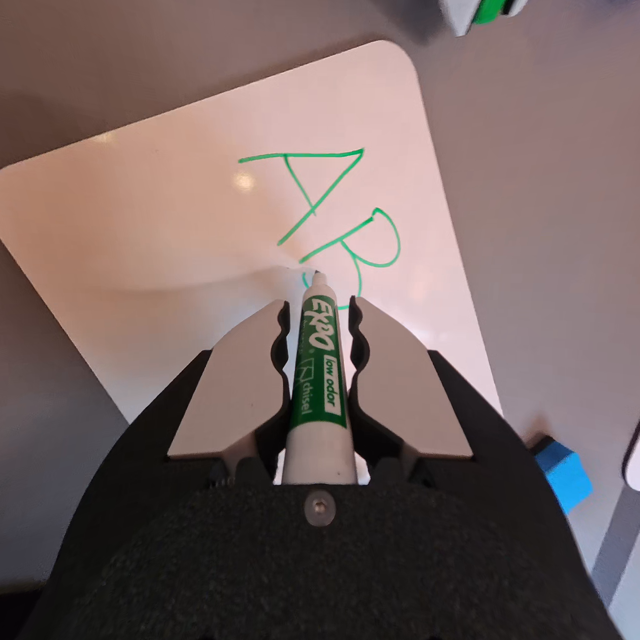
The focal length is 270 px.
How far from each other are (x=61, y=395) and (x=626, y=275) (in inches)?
15.61

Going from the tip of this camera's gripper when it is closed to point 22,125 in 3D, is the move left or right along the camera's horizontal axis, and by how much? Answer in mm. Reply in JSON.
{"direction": "left", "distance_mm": 137}

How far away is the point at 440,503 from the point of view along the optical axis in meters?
0.05

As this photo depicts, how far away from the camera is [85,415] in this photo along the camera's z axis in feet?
0.50

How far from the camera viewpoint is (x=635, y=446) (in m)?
0.25

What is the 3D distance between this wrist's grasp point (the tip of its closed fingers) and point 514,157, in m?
0.16

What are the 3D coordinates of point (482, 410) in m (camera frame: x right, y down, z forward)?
(0.044, 0.025, 0.072)

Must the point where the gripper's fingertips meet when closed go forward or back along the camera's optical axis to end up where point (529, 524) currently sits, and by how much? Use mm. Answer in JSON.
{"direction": "back", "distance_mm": 93}

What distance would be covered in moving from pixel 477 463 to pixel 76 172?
0.20 m

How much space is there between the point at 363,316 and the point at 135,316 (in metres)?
0.12

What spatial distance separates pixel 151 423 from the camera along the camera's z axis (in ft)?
0.23

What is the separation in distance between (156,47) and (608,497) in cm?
48.2

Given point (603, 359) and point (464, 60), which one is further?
point (603, 359)

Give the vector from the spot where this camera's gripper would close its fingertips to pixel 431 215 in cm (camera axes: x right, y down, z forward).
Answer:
(7.1, -5.8, 2.7)

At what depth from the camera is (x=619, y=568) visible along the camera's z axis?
28.2cm

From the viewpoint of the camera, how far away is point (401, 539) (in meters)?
0.05

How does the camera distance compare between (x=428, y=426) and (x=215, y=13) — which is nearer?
(x=428, y=426)

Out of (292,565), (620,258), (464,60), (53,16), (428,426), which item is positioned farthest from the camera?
(620,258)

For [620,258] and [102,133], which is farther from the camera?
[620,258]

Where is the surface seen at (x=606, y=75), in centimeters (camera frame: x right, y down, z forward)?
(18.9, -16.1, 17.7)

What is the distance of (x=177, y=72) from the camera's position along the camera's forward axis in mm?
132

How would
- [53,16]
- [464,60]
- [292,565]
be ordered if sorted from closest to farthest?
[292,565] → [53,16] → [464,60]

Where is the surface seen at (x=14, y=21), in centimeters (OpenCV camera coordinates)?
(-13.3, -13.0, 11.7)

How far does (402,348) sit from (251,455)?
59 millimetres

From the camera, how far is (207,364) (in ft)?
0.29

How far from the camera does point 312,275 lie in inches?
6.41

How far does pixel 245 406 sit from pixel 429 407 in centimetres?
5.0
